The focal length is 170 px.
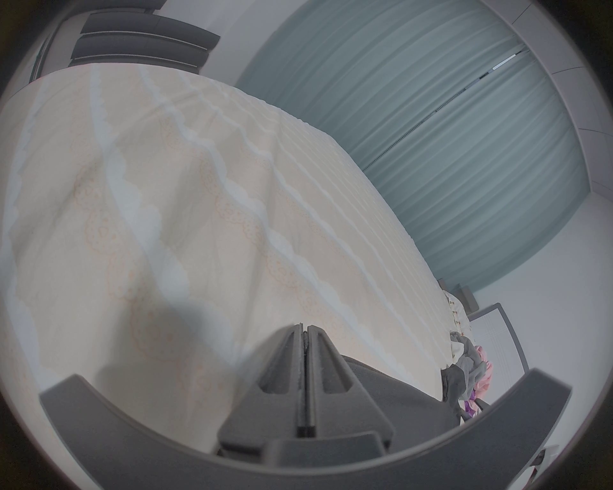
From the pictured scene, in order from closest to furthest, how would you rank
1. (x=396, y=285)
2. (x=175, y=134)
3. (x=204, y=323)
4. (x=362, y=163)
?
1. (x=204, y=323)
2. (x=175, y=134)
3. (x=396, y=285)
4. (x=362, y=163)

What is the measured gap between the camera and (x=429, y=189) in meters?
1.10

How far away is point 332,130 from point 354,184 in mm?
1022

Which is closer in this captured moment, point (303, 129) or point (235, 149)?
point (235, 149)

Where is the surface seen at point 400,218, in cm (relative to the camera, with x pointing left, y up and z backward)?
(-81.8, 23.1, -130.0)

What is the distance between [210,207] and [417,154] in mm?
1461

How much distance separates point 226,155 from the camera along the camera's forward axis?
0.444 ft

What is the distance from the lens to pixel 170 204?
0.08 meters

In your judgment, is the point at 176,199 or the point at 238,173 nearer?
the point at 176,199

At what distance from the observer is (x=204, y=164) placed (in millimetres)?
110

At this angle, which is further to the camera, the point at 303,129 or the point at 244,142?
the point at 303,129

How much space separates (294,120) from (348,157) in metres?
0.51

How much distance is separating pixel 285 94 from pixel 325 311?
175.2cm

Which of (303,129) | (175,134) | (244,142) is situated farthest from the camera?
(303,129)

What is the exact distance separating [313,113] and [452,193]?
4.345 ft

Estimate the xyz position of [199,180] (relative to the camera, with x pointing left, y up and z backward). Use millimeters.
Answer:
(74, 45, -99)

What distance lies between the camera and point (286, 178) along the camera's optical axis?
0.635 ft

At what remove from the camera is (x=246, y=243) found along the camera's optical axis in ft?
0.34

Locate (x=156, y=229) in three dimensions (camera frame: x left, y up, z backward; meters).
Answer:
(0.074, 0.008, -0.065)

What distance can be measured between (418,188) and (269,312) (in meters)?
1.48

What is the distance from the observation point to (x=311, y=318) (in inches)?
4.31

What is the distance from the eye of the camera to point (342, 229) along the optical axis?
0.22 meters

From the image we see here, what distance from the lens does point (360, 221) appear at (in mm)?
304
